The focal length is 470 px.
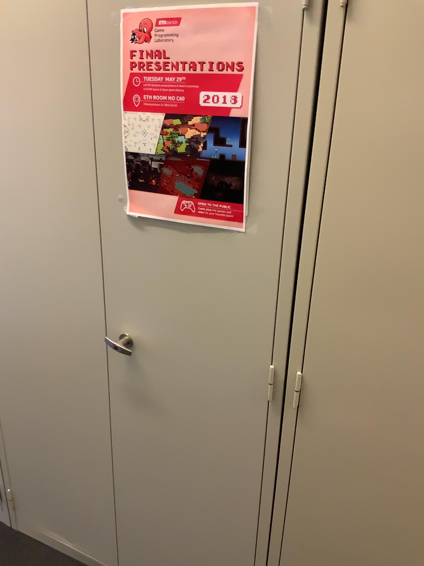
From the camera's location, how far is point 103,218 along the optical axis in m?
1.15

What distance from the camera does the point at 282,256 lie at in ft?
3.21

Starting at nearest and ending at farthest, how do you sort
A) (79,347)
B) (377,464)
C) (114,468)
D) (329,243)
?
(329,243), (377,464), (79,347), (114,468)

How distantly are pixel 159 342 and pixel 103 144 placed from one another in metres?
0.50

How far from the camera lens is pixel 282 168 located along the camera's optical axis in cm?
92

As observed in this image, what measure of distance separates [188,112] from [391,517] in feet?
3.24

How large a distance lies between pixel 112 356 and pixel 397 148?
34.5 inches

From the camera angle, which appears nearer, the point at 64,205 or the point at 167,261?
the point at 167,261

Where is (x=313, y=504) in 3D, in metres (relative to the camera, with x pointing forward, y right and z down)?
(1.14, 0.25, 0.55)

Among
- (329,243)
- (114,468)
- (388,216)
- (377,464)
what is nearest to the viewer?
(388,216)

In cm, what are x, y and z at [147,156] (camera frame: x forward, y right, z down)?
(103, -14, -26)

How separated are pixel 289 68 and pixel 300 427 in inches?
30.2

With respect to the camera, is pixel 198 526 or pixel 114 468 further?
pixel 114 468

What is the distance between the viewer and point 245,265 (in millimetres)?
1025

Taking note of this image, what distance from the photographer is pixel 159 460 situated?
4.39 feet

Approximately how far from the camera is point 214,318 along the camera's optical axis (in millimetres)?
1104

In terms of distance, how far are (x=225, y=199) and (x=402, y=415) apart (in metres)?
0.58

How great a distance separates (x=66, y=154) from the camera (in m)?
1.15

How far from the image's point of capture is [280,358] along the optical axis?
106 cm

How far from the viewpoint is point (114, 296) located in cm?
122

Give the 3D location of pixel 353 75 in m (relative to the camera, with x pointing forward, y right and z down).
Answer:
(0.81, 0.25, -0.35)

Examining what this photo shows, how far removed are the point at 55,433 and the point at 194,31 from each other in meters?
1.24

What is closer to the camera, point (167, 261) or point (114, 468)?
point (167, 261)
